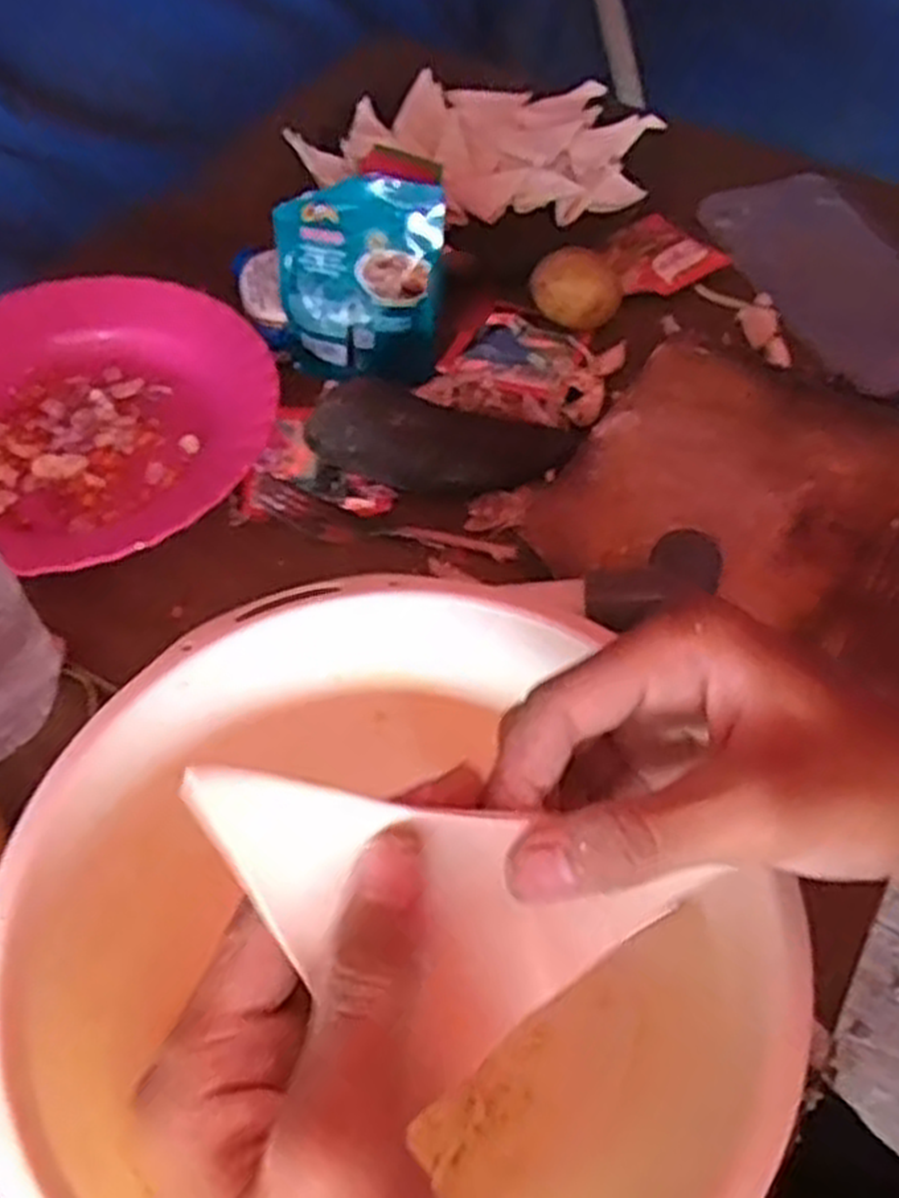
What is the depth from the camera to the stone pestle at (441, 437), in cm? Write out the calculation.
Edges: (319, 397), (566, 462)
Real span across the line of sight ≈ 13.3 cm
Span in pixels = sqrt((566 - 319)^2 + (462 - 397)^2) = 255 px
Focal length ≈ 980 px
Depth = focal length * real span / span in pixels = 980 * 13.3 / 255 = 51.1 cm
